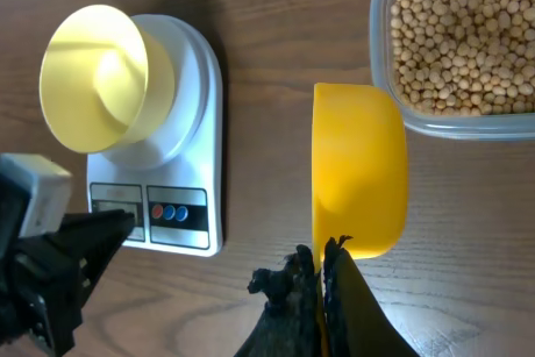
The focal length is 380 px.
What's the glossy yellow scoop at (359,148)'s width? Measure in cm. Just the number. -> 2.8
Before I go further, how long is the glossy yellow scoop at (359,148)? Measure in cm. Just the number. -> 5.3
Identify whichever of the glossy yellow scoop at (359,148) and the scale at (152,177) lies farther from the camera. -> scale
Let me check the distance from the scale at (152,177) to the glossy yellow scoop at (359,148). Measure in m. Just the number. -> 0.289
